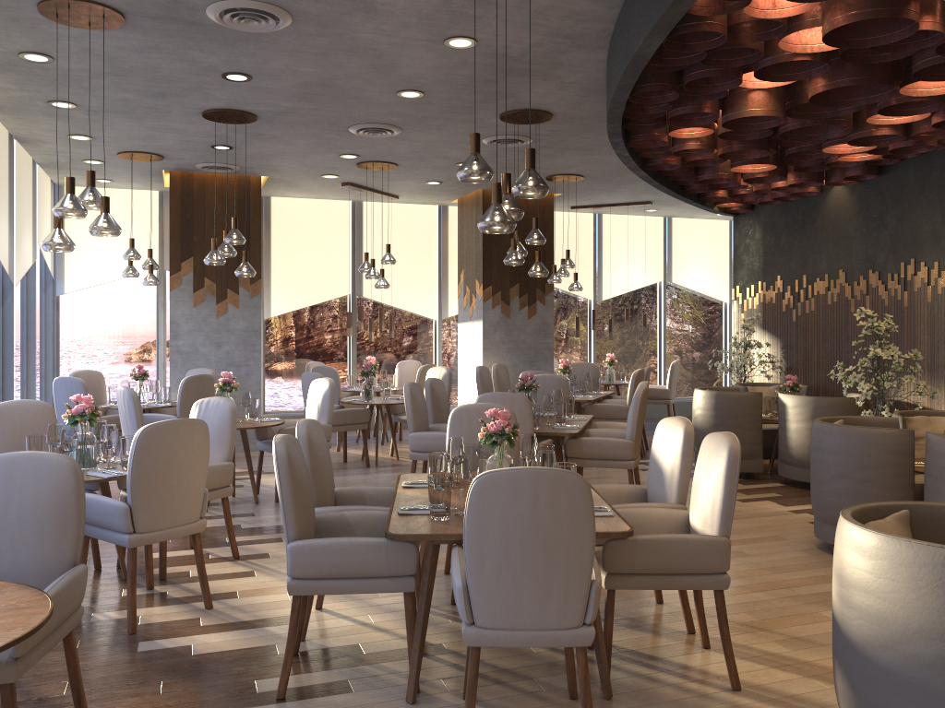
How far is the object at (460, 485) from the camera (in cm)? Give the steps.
Endpoints: (461, 454), (463, 516)
True size ≈ 25.9 cm
Size in the image = √((463 - 461)² + (516 - 454)²) = 62 px
Focal length ≈ 820 px
Distance from the camera = focal length · true size / size in the image = 820 · 25.9 / 62 = 342.5 cm
